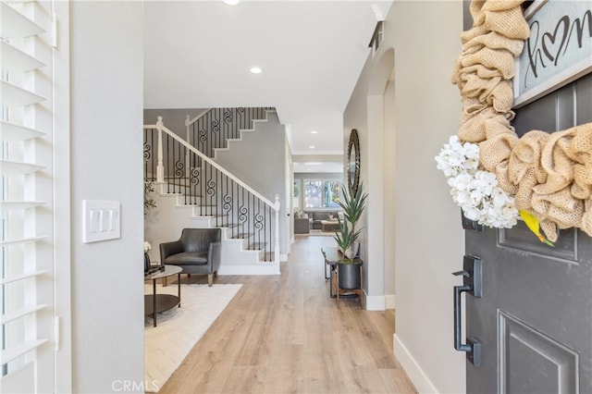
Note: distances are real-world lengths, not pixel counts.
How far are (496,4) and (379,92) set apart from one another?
8.62ft

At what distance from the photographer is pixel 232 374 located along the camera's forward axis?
6.75ft

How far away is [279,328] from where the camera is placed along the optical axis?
282 cm

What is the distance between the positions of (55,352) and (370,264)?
296cm

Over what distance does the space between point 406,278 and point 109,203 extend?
190cm

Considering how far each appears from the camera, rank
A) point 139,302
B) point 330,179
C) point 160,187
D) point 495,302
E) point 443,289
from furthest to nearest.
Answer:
1. point 330,179
2. point 160,187
3. point 443,289
4. point 139,302
5. point 495,302

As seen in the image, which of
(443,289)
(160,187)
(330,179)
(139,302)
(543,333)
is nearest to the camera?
(543,333)

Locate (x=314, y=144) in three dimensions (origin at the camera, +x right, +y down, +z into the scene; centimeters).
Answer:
(54, -155, 854)

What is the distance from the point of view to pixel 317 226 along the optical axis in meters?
13.2

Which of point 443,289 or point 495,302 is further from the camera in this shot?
point 443,289

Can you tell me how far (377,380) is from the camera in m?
1.97

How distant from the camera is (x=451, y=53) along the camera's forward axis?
1408 mm

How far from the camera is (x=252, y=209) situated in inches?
253

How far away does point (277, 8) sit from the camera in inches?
93.4

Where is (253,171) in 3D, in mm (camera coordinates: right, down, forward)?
(-955, -577, 6527)

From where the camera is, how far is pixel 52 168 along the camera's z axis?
0.71m

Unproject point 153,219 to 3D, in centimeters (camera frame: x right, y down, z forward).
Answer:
(-257, 41, 516)

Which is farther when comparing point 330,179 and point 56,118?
point 330,179

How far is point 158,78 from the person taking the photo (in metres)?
3.74

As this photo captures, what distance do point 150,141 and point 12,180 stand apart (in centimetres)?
635

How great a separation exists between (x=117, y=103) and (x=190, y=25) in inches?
81.1

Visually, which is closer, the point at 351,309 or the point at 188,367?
the point at 188,367

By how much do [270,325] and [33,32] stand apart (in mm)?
2823
